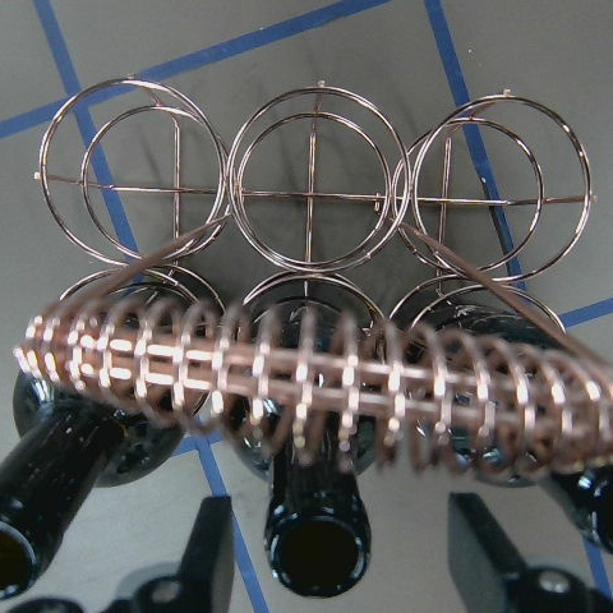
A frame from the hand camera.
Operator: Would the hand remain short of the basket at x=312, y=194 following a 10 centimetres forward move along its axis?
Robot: yes
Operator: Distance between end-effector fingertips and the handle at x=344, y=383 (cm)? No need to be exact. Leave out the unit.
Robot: 10
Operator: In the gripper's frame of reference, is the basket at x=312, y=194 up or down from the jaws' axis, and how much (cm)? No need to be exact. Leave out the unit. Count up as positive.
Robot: 10
